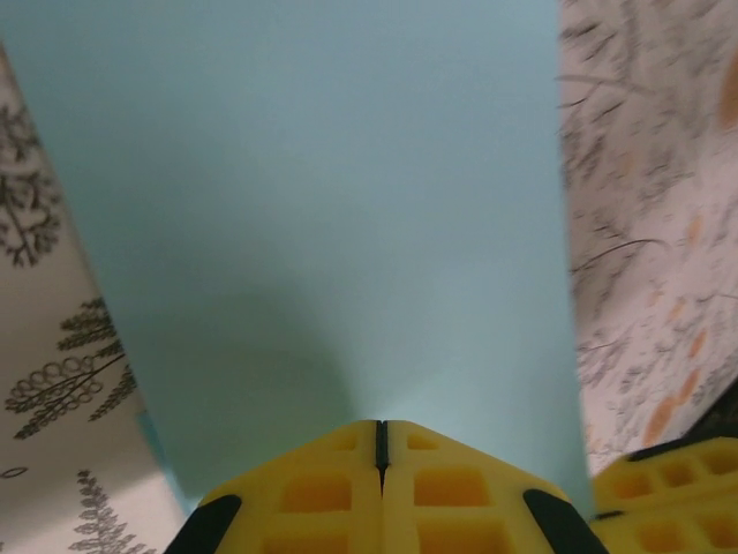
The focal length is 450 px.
Between the surface at 294,425 and the surface at 574,77, the one that comes first in depth is the surface at 294,425.
The surface at 302,509 is at a depth of 71 mm.
Of the surface at 348,199 and the surface at 646,410, nearest the camera position is the surface at 348,199.
Along the camera's viewing axis, the surface at 345,311 is 97 mm out.
By my estimate, the surface at 630,184 is 169 mm from the camera.
